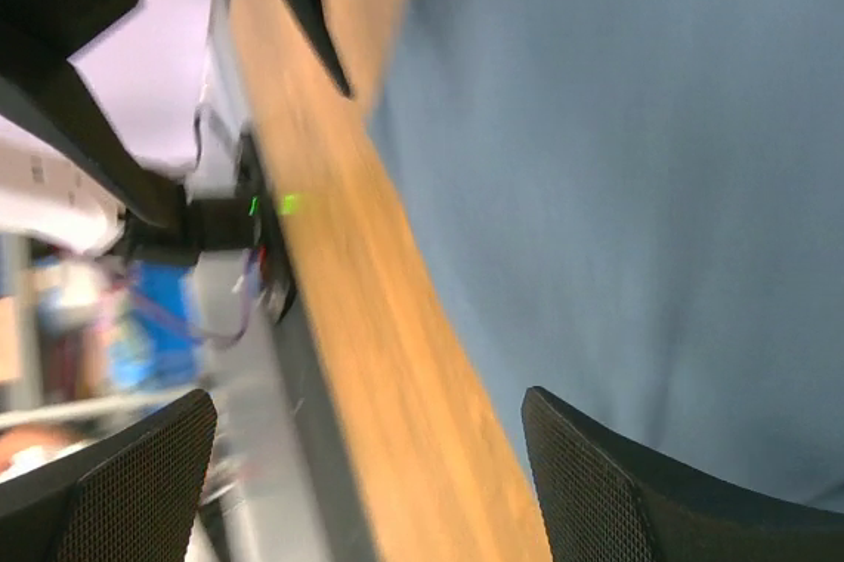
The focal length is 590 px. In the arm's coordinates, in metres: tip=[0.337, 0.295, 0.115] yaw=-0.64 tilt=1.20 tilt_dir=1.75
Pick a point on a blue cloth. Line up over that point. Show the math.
Blue cloth: at (618, 147)
Going straight down, the gripper lands at: (631, 354)
Gap right in the image ~ -0.008 m
Gap up in the image ~ 0.068 m
Image right, in the arm's axes = (cos(yaw), sin(yaw)) = (cos(-0.64), sin(-0.64)) = (0.802, -0.597)
Image up, in the arm's axes = (-sin(yaw), cos(yaw)) = (0.597, 0.802)
Move = gap right * image right + gap up * image up = -0.008 * (0.802, -0.597) + 0.068 * (0.597, 0.802) = (0.034, 0.059) m
Goal = tip + move = (0.337, 0.295) + (0.034, 0.059) = (0.371, 0.354) m
Length of the move = sqrt(0.034**2 + 0.059**2) = 0.068 m
Lined up already (within 0.02 m)? 0.068 >= 0.02, so no
